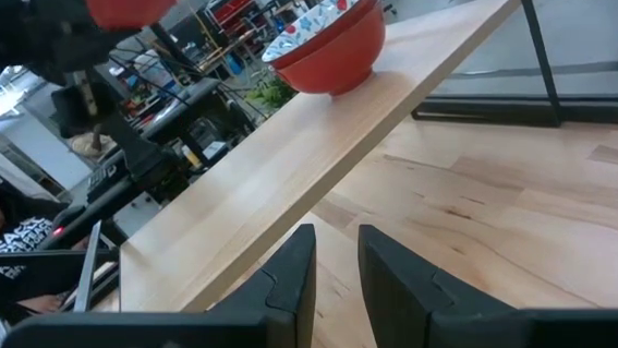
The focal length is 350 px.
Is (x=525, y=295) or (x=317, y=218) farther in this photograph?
(x=317, y=218)

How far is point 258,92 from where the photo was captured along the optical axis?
72.4cm

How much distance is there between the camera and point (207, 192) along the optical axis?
0.34 meters

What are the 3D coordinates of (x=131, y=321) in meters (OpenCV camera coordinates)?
(-0.018, 0.015, 0.035)

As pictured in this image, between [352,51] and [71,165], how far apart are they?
3932mm

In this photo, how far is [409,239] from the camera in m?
0.35

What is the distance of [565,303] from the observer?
23.2cm

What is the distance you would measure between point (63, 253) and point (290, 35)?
0.58 m

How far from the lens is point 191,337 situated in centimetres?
3.6

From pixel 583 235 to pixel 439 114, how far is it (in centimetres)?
26.8

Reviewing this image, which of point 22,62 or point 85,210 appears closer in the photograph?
point 22,62

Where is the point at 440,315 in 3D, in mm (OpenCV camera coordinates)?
(21, 23, 57)

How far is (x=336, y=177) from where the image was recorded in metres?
0.24

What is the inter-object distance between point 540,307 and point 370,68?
0.22m

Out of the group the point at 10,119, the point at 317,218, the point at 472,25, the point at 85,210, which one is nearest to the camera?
the point at 472,25

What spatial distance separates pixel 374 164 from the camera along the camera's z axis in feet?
1.62

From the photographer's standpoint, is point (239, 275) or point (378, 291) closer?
point (378, 291)

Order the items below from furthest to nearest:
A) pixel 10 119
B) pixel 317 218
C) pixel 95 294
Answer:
pixel 10 119 → pixel 95 294 → pixel 317 218

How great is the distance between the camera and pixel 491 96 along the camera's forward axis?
16.95 inches

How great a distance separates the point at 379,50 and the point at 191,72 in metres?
1.36

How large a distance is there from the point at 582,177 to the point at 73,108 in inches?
18.87

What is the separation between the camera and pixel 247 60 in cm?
467.1

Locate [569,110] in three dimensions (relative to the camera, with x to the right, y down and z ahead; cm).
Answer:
(25.8, -6.3, 35.2)
